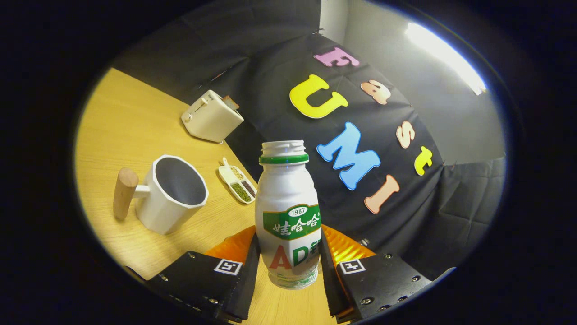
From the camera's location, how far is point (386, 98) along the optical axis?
2.878ft

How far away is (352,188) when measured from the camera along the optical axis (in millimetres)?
866

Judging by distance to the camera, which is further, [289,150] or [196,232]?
[196,232]

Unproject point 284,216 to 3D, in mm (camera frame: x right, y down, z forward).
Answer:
(-5, 37, 95)

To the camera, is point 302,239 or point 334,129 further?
point 334,129

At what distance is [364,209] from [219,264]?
3.280 feet

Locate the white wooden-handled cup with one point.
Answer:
(174, 194)

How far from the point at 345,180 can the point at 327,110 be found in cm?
52.5

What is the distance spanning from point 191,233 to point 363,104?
117.6cm

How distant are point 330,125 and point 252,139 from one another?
1.622ft

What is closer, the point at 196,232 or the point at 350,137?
the point at 196,232

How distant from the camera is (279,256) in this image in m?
0.099

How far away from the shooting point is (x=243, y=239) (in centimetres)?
10.7

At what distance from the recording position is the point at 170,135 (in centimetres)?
34.8

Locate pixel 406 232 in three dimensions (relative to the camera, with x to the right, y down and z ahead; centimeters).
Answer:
(77.4, 49.6, 67.8)

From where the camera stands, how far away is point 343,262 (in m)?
0.069

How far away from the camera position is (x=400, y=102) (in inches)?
34.33

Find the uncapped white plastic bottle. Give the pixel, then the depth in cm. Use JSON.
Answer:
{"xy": [288, 212], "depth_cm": 9.5}

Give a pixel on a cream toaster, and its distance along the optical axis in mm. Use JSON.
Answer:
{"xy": [212, 116], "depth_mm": 466}

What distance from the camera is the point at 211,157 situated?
52.4 centimetres
